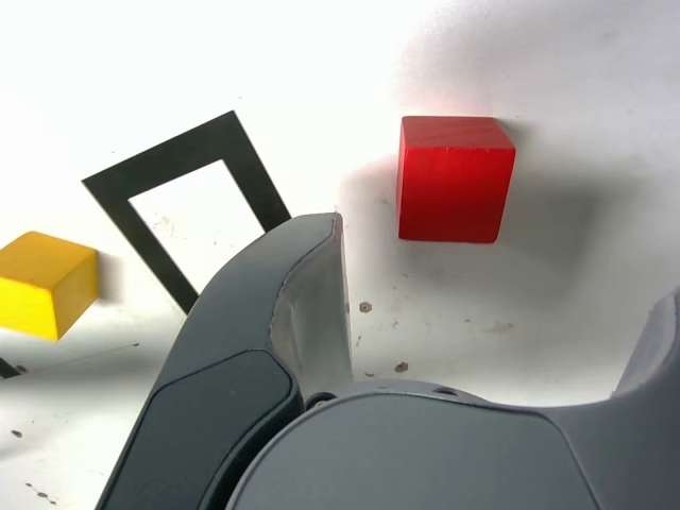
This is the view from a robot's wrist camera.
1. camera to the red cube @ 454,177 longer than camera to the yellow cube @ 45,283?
no
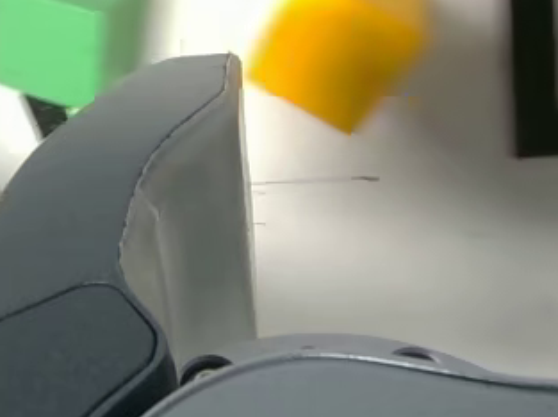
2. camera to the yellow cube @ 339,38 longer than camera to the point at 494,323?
no
